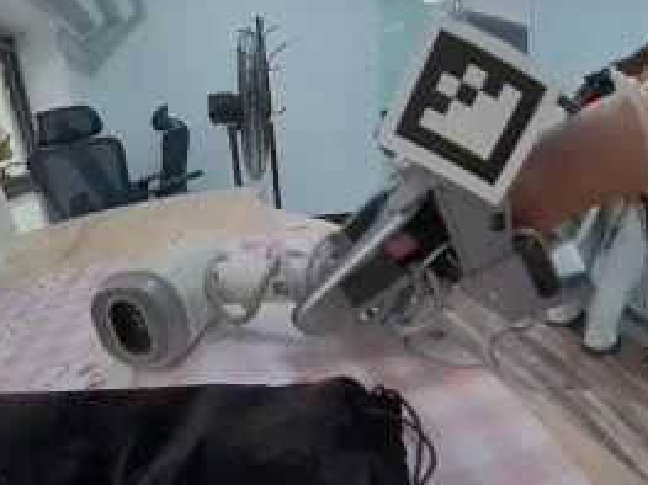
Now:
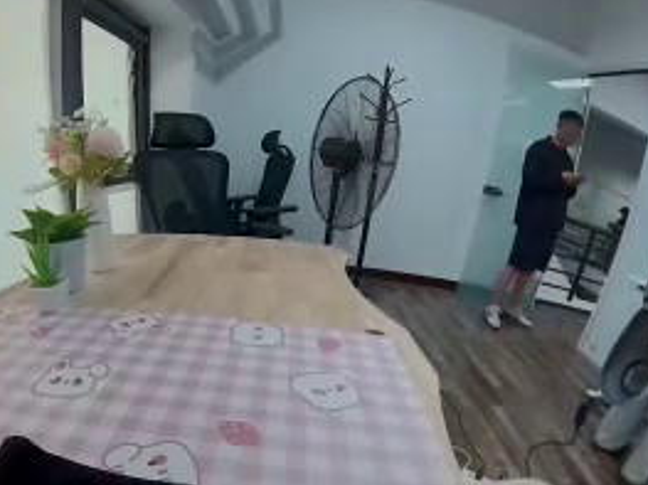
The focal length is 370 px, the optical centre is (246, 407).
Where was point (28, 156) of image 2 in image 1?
out of view
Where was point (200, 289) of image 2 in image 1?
[112, 242]
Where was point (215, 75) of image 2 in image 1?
[89, 68]
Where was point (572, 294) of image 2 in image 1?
hidden
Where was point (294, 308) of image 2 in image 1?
[210, 231]
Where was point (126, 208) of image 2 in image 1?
[31, 214]
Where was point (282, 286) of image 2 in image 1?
[195, 220]
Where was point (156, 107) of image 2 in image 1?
[36, 109]
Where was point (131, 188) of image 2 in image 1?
[33, 197]
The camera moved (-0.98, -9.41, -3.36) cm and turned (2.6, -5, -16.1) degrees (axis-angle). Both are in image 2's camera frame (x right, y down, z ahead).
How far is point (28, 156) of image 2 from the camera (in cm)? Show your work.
Match in image 1: out of view, so can't triangulate
Estimated depth ≈ 114.2 cm
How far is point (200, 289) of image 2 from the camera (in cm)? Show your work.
Match in image 1: (112, 242)
Lens distortion: too large to triangulate
Estimated depth ≈ 68.4 cm
